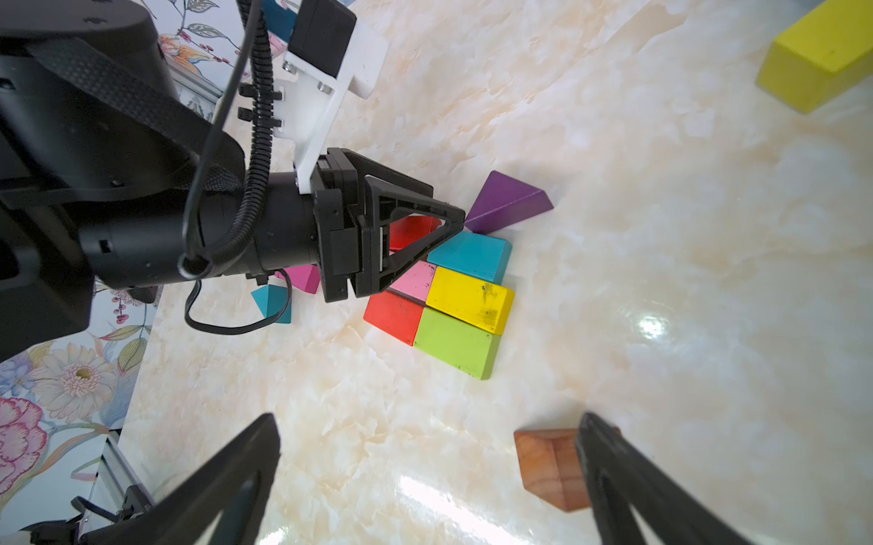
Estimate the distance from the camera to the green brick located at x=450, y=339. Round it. Depth: 22 cm.
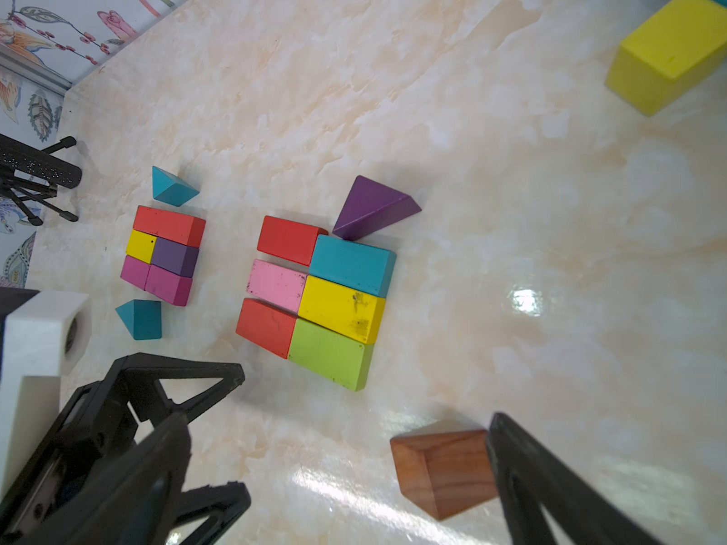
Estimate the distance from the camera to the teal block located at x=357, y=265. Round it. Depth: 21 cm.
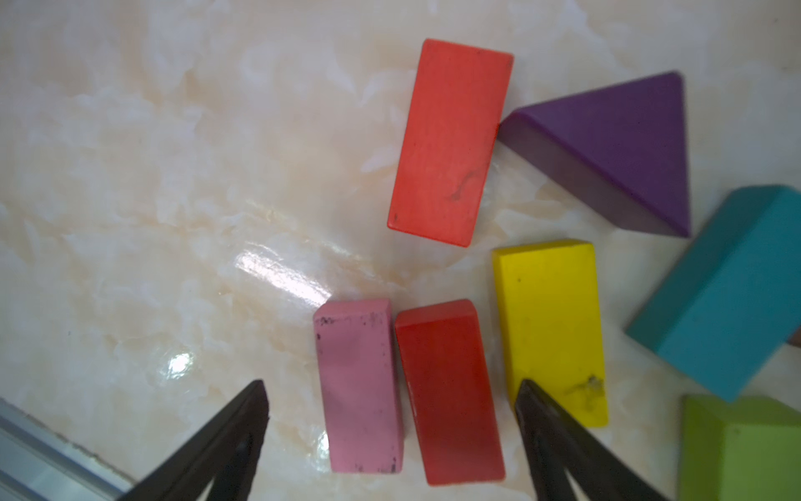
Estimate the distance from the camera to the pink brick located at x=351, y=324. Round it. Depth: 11 cm.
